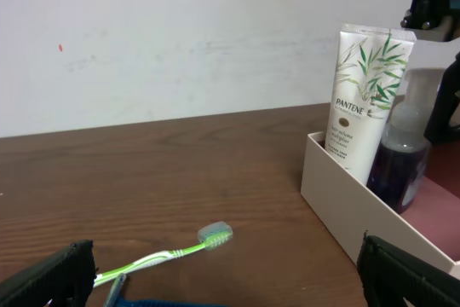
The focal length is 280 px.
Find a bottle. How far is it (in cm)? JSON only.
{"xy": [398, 170], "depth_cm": 29.9}
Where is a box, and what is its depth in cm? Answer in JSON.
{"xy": [441, 230], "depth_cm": 31.3}
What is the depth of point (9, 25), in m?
0.485
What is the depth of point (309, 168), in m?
0.340
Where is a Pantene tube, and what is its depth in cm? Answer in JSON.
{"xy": [375, 48], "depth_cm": 23.9}
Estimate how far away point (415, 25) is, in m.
0.238
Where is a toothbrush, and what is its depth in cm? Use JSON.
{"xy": [215, 234], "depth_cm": 31.8}
